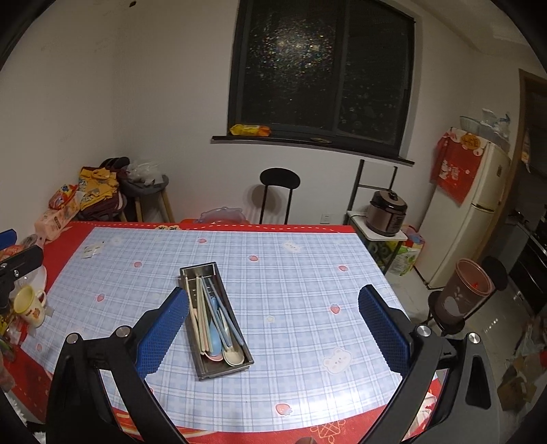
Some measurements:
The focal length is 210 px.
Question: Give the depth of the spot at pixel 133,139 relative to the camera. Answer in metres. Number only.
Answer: 1.12

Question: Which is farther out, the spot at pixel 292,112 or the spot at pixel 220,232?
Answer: spot at pixel 292,112

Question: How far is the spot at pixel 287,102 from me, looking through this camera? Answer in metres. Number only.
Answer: 1.25

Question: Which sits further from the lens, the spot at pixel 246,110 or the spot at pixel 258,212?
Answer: spot at pixel 258,212

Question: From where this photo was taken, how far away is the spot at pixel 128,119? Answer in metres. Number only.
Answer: 1.04

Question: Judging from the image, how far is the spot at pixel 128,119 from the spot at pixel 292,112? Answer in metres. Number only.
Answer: 1.15

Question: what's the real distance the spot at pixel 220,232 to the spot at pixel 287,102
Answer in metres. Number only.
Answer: 1.06

